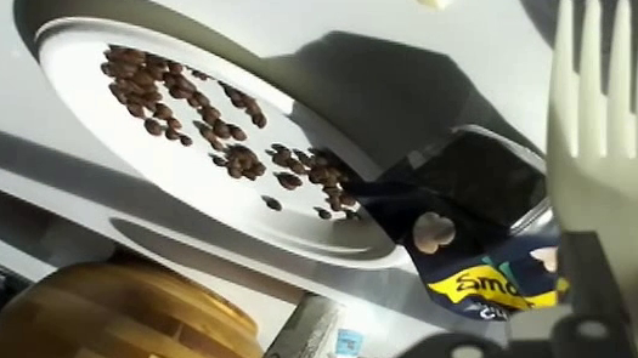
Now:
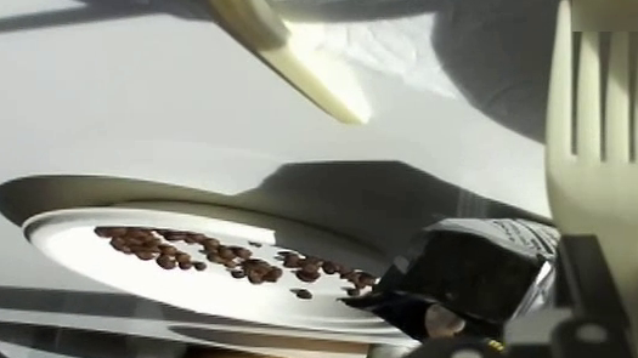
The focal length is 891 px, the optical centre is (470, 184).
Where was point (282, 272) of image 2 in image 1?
[265, 170]
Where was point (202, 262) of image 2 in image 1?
[190, 137]
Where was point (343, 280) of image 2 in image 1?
[322, 195]
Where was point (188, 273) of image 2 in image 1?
[172, 145]
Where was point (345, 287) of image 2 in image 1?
[319, 206]
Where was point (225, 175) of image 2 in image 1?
[264, 30]
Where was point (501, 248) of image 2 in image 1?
[521, 160]
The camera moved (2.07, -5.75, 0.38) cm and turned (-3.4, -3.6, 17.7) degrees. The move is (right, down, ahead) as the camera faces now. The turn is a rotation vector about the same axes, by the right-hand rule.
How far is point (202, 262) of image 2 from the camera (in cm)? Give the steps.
Match in image 1: (190, 137)
Lens distortion: small
Corrected for the turn = (190, 137) rotated by (3.4, 3.6, -17.7) degrees = (240, 164)
Parallax in y = 164 - 262 = -98 px
Pixels from centre = 164 - 184 = -20 px
Depth = (focal length · move down - pixels from centre · move ahead) / parallax = (891 · (-5.75) - (-20) · 0.38) / (-98) = (-5123.25 - (-7.6)) / (-98) = -5115.65 / (-98) = 52.2 cm
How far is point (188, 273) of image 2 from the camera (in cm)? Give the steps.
Match in image 1: (172, 145)
Lens distortion: small
Corrected for the turn = (172, 145) rotated by (3.4, 3.6, -17.7) degrees = (226, 176)
Parallax in y = 176 - 273 = -97 px
Pixels from centre = 176 - 184 = -8 px
Depth = (focal length · move down - pixels from centre · move ahead) / parallax = (891 · (-5.75) - (-8) · 0.38) / (-97) = (-5123.25 - (-3.04)) / (-97) = -5120.21 / (-97) = 52.8 cm
